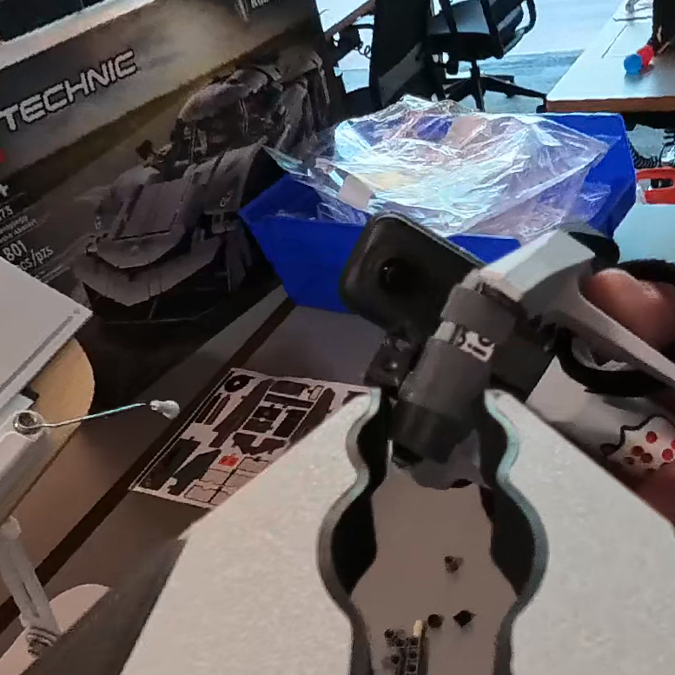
**How much distance separates the camera from the sticker sheet at (253, 432)?**
58.0 centimetres.

**What's the distance between the sticker sheet at (253, 432) and the point at (405, 92)?**
240.0 centimetres.

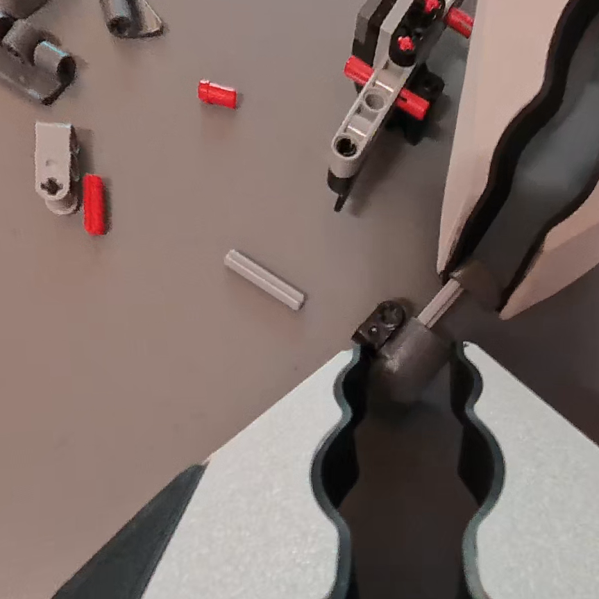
**How much distance separates the camera from the small dark grey connector at (411, 356)?**
14.4 centimetres.

**What's the distance between the small dark grey connector at (411, 356) and the black pin at (379, 320)?**
1.3 centimetres.

